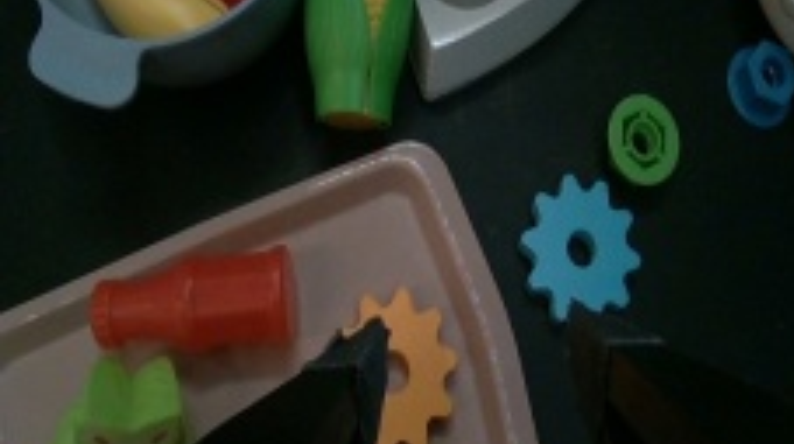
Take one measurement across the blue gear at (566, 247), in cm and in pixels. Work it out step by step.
Physical size ≈ 4.8 cm
Endpoints: (527, 257), (629, 233)
Size in the image = √((629 - 527)² + (257 - 233)²) = 105 px
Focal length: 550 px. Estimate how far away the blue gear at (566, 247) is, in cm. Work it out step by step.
Depth = focal length · physical size / size in the image = 550 · 4.8 / 105 = 25.1 cm
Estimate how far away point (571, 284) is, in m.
0.242
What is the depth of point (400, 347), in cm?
22.9
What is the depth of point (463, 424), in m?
0.232
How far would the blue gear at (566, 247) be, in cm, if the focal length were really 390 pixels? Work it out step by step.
Depth = focal length · physical size / size in the image = 390 · 4.8 / 105 = 17.8 cm
